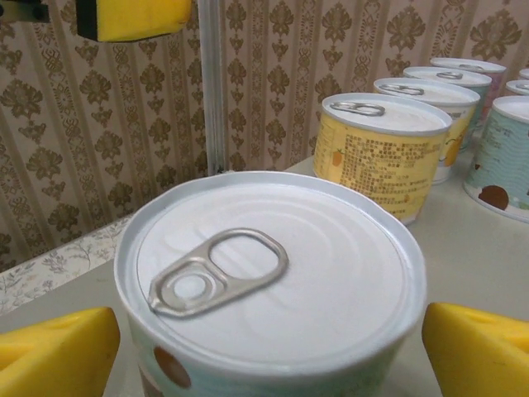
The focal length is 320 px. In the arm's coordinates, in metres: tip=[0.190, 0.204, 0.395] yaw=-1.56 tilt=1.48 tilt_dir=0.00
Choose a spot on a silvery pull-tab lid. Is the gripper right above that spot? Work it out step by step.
Silvery pull-tab lid: at (193, 285)
Going straight down, the gripper lands at: (270, 321)
Gap right in the picture ≈ -0.017 m
Gap up in the picture ≈ -0.012 m (measured parallel to the ground, though from here the point appears above the landing spot)
Picture right, in the arm's axes = (cos(yaw), sin(yaw)) = (cos(-1.56), sin(-1.56)) = (0.011, -1.000)
Picture up, in the arm's axes = (-sin(yaw), cos(yaw)) = (1.000, 0.011)
Move = gap right × picture right + gap up × picture up = -0.017 × (0.011, -1.000) + (-0.012) × (1.000, 0.011) = (-0.012, 0.017) m
Target = tip + move = (0.190, 0.204) + (-0.012, 0.017) = (0.178, 0.221) m
Distance to move = √((-0.012)² + 0.017²) = 0.021 m
Lined up (within 0.02 m)? 0.021 ≥ 0.02, so no
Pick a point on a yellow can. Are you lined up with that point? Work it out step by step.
Yellow can: at (378, 145)
Going straight down, the gripper lands at: (270, 321)
Gap right in the picture ≈ 0.058 m
Gap up in the picture ≈ 0.094 m
Picture right, in the arm's axes = (cos(yaw), sin(yaw)) = (cos(-1.56), sin(-1.56)) = (0.011, -1.000)
Picture up, in the arm's axes = (-sin(yaw), cos(yaw)) = (1.000, 0.011)
Move = gap right × picture right + gap up × picture up = 0.058 × (0.011, -1.000) + 0.094 × (1.000, 0.011) = (0.095, -0.057) m
Target = tip + move = (0.190, 0.204) + (0.095, -0.057) = (0.285, 0.147) m
Distance to move = √(0.095² + (-0.057)²) = 0.111 m
Lined up (within 0.02 m)? 0.111 ≥ 0.02, so no
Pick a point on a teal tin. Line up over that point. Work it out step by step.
Teal tin: at (497, 182)
Going straight down, the gripper lands at: (270, 321)
Gap right in the picture ≈ 0.152 m
Gap up in the picture ≈ 0.121 m
Picture right, in the arm's axes = (cos(yaw), sin(yaw)) = (cos(-1.56), sin(-1.56)) = (0.011, -1.000)
Picture up, in the arm's axes = (-sin(yaw), cos(yaw)) = (1.000, 0.011)
Move = gap right × picture right + gap up × picture up = 0.152 × (0.011, -1.000) + 0.121 × (1.000, 0.011) = (0.123, -0.151) m
Target = tip + move = (0.190, 0.204) + (0.123, -0.151) = (0.313, 0.053) m
Distance to move = √(0.123² + (-0.151)²) = 0.195 m
Already lined up (within 0.02 m)? 0.195 ≥ 0.02, so no
